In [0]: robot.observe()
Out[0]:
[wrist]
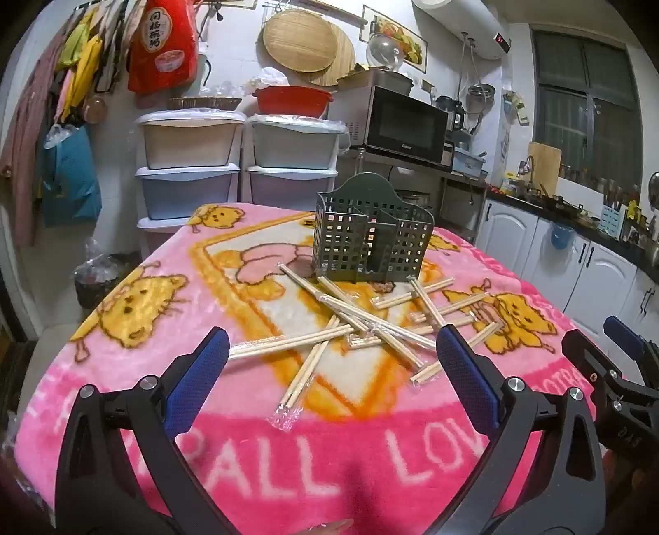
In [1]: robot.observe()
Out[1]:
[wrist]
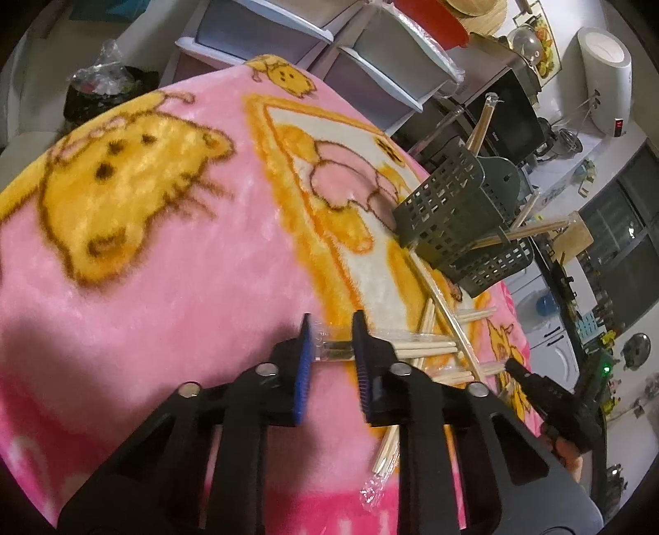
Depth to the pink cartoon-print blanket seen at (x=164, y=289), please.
0.097 m
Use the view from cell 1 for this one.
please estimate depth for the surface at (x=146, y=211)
0.107 m
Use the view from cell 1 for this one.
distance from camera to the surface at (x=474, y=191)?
0.203 m
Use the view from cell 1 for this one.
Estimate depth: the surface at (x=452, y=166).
0.240 m
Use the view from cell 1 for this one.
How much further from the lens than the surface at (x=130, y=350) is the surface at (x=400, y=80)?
0.480 m
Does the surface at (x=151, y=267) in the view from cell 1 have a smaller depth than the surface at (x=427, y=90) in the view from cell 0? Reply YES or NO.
YES
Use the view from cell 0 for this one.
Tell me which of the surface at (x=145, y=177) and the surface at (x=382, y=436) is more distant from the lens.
the surface at (x=145, y=177)
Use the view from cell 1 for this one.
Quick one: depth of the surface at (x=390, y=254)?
0.235 m
